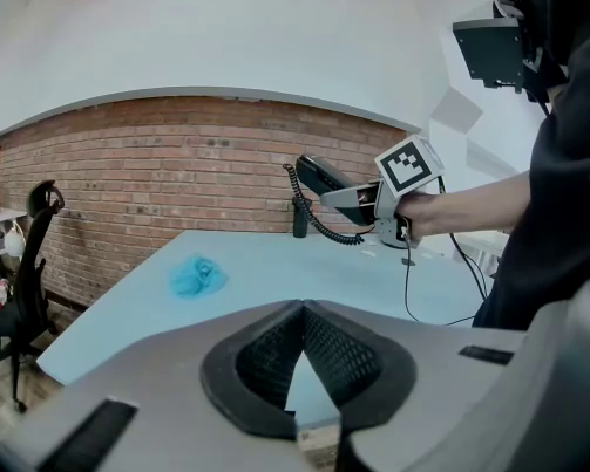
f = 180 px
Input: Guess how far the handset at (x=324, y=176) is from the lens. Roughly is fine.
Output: Measured from the camera, the handset at (x=324, y=176) is 30 centimeters away.
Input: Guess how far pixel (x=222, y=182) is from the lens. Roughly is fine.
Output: Measured from the camera, pixel (x=222, y=182) is 80 centimeters away.
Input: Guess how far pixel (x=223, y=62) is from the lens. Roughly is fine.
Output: Measured from the camera, pixel (x=223, y=62) is 51 centimeters away.
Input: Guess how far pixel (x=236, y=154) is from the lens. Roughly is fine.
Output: Measured from the camera, pixel (x=236, y=154) is 77 centimeters away.
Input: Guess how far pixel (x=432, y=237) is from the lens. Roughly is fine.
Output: Measured from the camera, pixel (x=432, y=237) is 89 centimeters away.
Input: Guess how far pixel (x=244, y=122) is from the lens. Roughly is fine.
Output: Measured from the camera, pixel (x=244, y=122) is 73 centimeters away.
